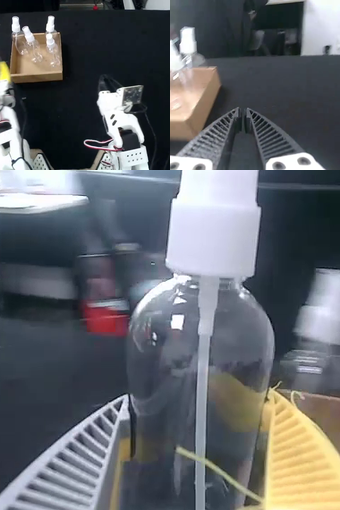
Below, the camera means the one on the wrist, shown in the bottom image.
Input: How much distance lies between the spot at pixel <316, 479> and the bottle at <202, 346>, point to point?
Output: 41 mm
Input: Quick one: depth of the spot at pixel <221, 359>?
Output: 106 mm
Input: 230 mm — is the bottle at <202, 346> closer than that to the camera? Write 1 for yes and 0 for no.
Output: 1
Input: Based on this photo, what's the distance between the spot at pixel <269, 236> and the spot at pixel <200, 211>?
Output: 522 mm
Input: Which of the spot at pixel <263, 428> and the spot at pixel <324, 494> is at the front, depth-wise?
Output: The spot at pixel <324, 494>
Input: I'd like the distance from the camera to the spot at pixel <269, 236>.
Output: 587 mm
